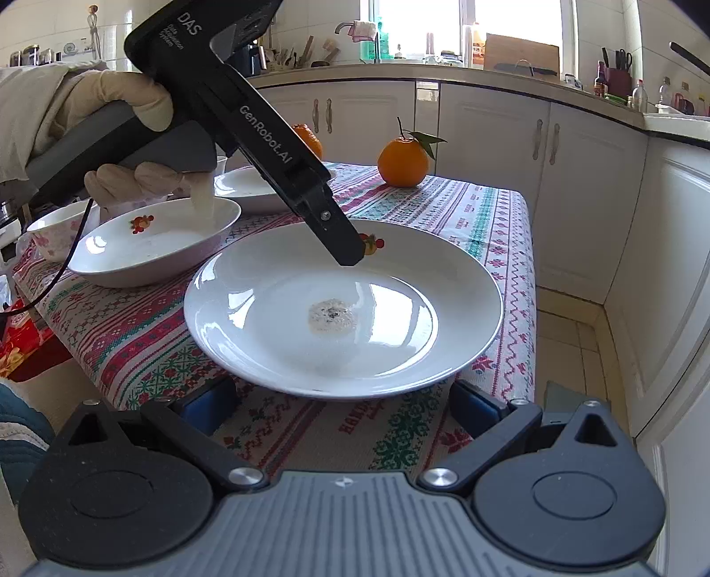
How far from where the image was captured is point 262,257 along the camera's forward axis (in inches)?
9.23

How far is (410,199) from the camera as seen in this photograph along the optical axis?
17.09 inches

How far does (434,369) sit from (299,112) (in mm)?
1330

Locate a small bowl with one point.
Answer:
[48,236]

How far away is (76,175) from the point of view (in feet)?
0.435

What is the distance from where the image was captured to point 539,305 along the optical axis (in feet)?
3.674

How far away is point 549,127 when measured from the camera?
2.611 feet

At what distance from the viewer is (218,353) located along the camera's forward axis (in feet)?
0.432

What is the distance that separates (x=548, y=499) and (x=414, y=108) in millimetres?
1199

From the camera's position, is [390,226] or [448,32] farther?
[448,32]

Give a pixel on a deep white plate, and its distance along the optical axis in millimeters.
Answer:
(155, 248), 292 millimeters

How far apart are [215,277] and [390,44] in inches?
68.78

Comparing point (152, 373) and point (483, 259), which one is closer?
point (152, 373)

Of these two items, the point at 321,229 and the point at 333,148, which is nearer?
the point at 321,229

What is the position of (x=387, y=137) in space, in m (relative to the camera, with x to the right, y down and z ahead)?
(0.158, -0.608, 1.091)

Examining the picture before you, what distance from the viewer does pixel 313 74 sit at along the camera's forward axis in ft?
3.391

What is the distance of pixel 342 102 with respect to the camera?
108.5 centimetres

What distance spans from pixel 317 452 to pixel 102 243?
0.315 m

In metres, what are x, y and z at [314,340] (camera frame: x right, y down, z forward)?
(-0.016, 0.020, 0.183)
